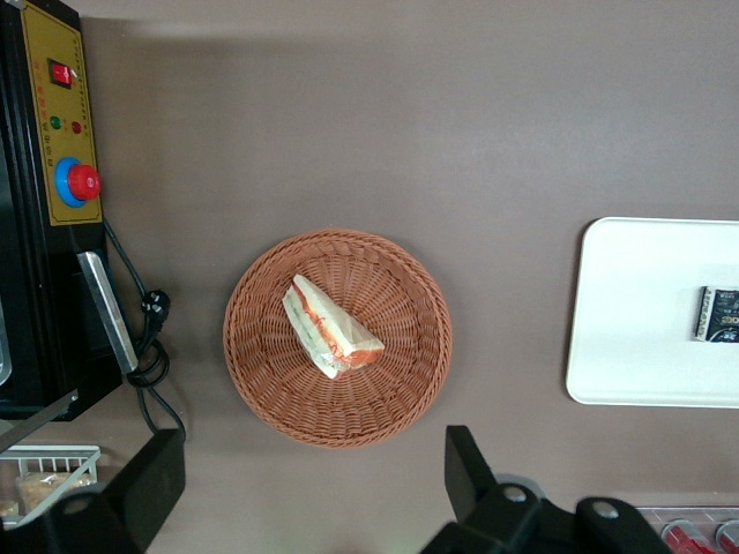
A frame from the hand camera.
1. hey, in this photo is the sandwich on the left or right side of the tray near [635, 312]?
left
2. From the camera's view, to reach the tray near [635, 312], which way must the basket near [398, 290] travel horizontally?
right
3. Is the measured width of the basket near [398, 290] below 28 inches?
yes
